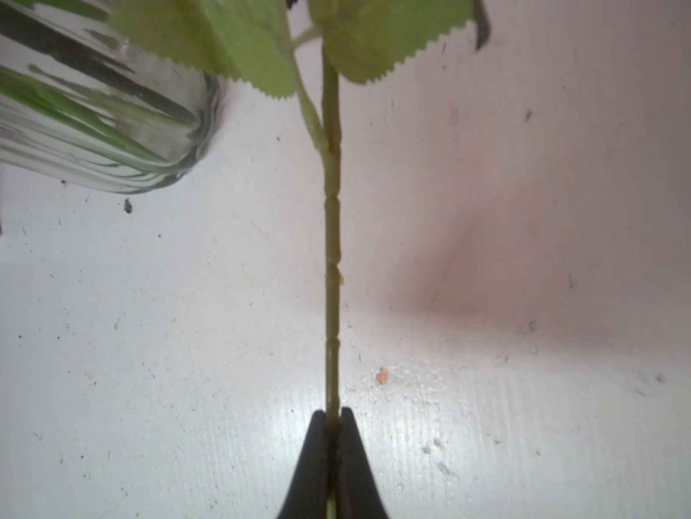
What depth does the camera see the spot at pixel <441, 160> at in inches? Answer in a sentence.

The spot at pixel <441, 160> lies at roughly 4.9 in from the camera.

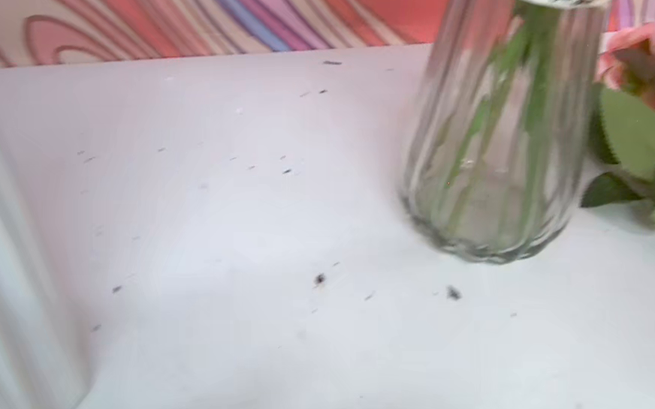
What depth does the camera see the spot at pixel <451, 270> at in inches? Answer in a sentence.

The spot at pixel <451, 270> lies at roughly 10.5 in from the camera.

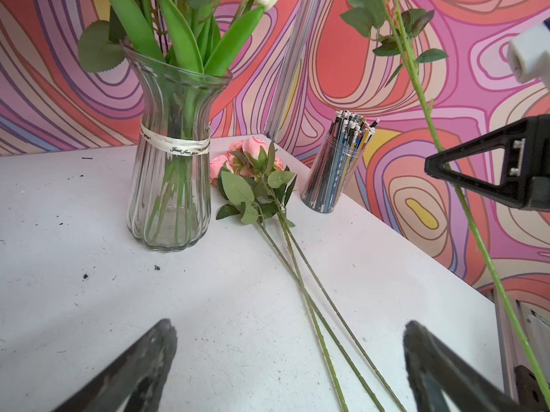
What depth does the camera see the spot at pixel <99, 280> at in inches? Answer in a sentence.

The spot at pixel <99, 280> lies at roughly 10.4 in from the camera.

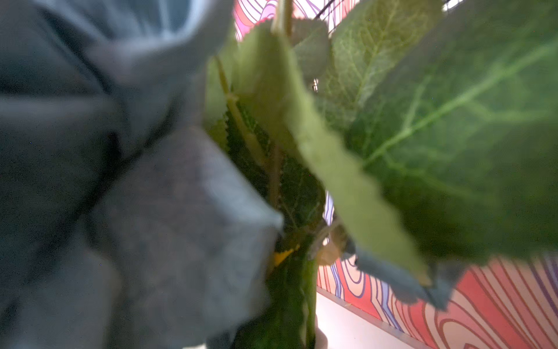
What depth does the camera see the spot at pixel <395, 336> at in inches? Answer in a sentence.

The spot at pixel <395, 336> lies at roughly 14.5 in from the camera.

